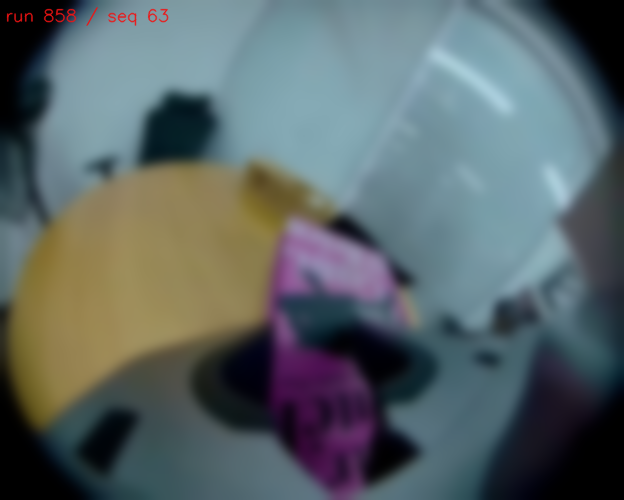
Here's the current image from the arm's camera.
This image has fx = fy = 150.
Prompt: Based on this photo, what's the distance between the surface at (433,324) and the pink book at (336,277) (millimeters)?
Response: 1117

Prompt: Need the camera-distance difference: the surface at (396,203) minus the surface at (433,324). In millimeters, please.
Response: -164

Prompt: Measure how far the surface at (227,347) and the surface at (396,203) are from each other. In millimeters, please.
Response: 725

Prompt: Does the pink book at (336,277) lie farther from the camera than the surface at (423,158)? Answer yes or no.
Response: No

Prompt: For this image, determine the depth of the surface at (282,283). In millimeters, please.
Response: 98

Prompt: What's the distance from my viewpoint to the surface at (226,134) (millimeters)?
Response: 709

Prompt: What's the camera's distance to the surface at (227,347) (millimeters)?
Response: 49

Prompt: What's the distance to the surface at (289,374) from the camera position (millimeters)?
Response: 72

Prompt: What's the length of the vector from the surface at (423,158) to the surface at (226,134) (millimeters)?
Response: 1092

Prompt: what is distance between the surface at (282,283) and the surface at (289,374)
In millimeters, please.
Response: 58

